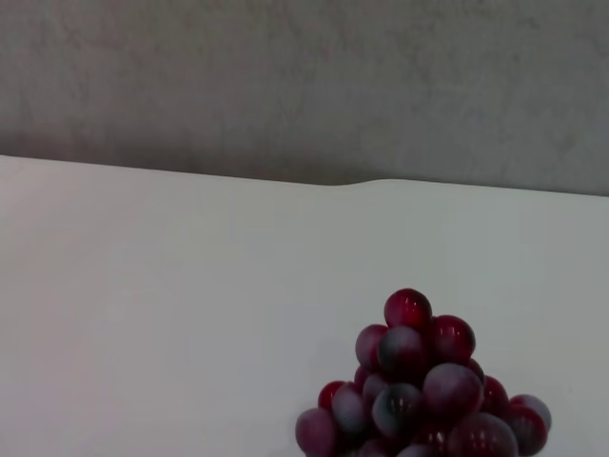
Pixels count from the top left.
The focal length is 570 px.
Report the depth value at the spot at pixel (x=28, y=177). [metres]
0.502 m

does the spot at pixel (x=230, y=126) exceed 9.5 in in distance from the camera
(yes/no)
Yes

